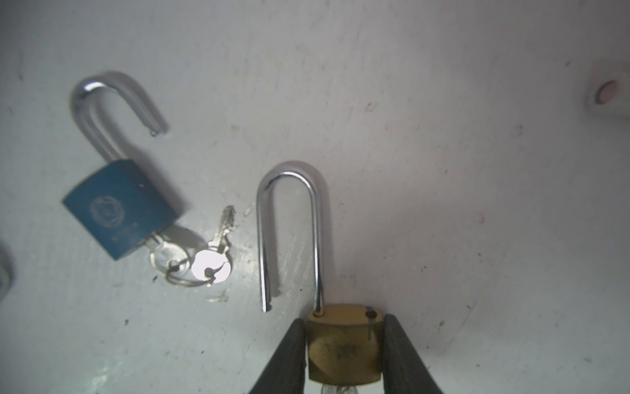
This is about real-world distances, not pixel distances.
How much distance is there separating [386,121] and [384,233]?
39 mm

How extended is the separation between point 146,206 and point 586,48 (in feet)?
0.517

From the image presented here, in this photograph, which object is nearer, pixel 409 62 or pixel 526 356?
pixel 409 62

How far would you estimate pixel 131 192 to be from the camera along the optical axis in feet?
0.245

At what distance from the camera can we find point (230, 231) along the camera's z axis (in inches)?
3.37

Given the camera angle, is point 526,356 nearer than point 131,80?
No

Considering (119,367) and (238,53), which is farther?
(119,367)

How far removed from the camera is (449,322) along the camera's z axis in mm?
96

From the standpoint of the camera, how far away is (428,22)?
7.2 cm

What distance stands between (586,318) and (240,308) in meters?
0.151

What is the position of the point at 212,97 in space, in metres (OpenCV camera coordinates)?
(-0.043, -0.036, 0.075)

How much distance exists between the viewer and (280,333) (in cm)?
9.6

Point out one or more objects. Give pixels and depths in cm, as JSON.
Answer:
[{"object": "blue padlock", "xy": [119, 209], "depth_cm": 7.5}, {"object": "long steel shackle", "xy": [317, 243], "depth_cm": 8.7}]

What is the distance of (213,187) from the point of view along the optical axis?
0.269 ft

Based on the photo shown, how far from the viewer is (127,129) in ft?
0.253

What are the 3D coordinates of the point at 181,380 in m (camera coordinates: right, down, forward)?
(-0.073, 0.074, 0.100)

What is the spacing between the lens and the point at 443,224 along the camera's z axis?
8.6 centimetres
